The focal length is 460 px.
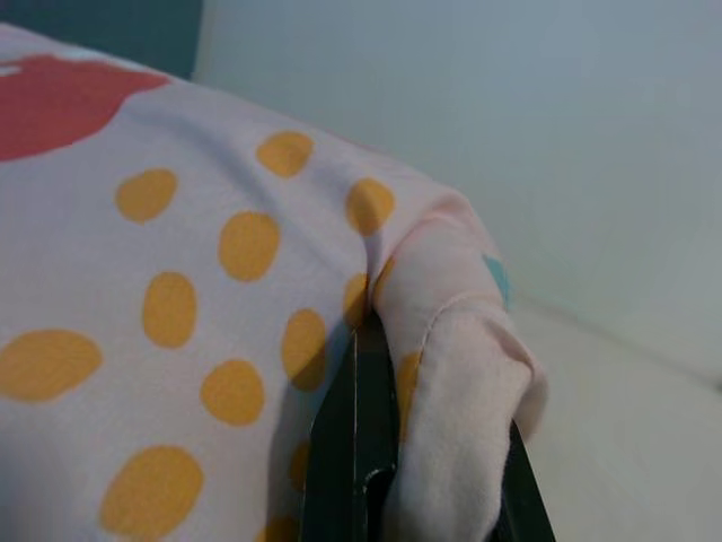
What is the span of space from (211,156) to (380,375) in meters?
0.06

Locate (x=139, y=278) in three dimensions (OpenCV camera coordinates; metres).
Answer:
(-0.039, 0.003, 0.080)

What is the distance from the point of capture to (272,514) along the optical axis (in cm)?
7.2

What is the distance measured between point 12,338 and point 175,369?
0.076 ft

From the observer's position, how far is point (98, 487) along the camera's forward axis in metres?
0.06

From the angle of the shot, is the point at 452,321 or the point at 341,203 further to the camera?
the point at 341,203

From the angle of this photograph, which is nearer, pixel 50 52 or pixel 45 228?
pixel 45 228

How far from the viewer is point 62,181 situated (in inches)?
3.38

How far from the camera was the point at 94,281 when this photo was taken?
7.6cm

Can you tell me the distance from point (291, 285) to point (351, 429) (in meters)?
0.03

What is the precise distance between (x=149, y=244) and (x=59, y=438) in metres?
0.04

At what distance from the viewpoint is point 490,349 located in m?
0.07

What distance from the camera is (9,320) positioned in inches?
2.63

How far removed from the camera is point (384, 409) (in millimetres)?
69

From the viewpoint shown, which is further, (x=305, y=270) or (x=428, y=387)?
(x=305, y=270)

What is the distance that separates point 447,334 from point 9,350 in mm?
65

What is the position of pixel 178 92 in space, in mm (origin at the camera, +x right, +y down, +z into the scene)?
(-46, -43, 112)

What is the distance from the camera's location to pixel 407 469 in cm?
6.0

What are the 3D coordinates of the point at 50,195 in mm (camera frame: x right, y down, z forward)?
(-58, -12, 83)

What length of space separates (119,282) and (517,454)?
2.72 inches

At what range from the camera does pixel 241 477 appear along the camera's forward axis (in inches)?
2.84
